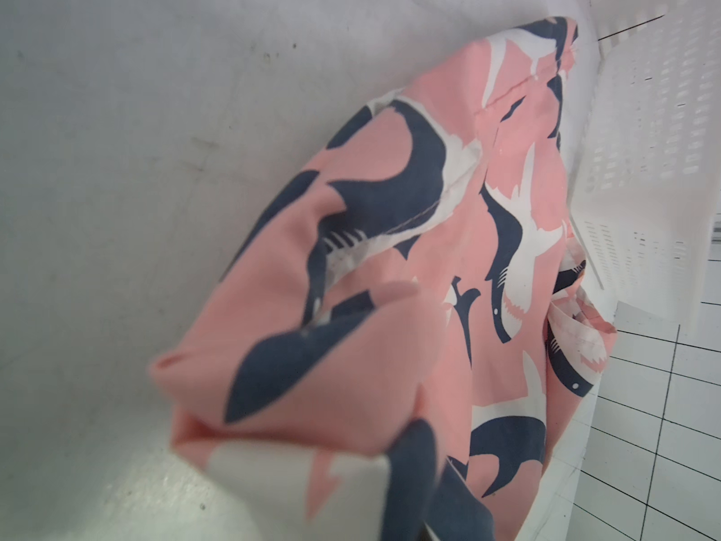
Which one's further back, the point at (351, 485) or the point at (153, 261)? Tell me briefly.
=> Farther: the point at (153, 261)
How much deeper does the point at (664, 56) sit in the image than the point at (119, 207)? I need it in inches. Tell me briefly.
=> The gap is 8.1 in.
Depth to the point at (57, 399), please. I need it in inches. Tell me briefly.
=> Estimated at 3.0 in.
Which of these two is further from the camera: the point at (508, 263), the point at (206, 55)? Tell me briefly.
=> It's the point at (508, 263).
